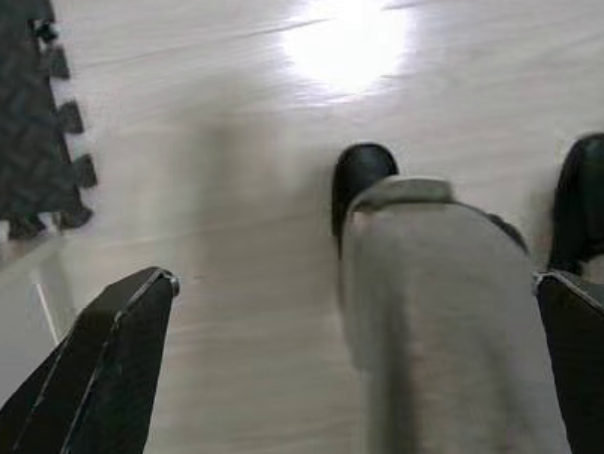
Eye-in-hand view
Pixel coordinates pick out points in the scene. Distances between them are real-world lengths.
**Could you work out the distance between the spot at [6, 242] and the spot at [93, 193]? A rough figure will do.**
10 centimeters

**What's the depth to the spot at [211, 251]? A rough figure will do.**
65 centimeters

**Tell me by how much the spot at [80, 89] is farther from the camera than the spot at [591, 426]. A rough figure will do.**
53 centimeters

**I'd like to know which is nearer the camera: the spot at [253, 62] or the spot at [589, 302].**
The spot at [589, 302]

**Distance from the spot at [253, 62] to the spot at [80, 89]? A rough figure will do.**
18 centimeters

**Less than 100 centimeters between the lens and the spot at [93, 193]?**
Yes

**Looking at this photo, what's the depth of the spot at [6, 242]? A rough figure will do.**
61 centimeters

